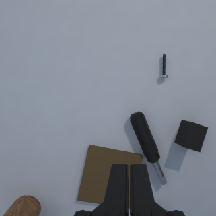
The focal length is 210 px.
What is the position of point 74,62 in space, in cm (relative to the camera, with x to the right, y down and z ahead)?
(-3.9, -5.3, 25.7)

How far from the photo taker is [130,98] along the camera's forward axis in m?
0.261

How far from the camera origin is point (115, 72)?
260mm

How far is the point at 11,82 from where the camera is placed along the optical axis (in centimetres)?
25.3

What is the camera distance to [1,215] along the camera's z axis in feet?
0.844

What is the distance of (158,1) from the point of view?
0.260m

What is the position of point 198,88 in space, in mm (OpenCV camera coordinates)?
(118, -25, 266)

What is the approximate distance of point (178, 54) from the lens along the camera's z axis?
263mm

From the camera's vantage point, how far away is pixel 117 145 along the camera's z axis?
0.860 ft

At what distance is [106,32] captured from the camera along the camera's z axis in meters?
0.258

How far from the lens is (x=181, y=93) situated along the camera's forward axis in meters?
0.265

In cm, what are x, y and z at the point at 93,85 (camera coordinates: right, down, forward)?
(-1.7, -2.7, 25.9)
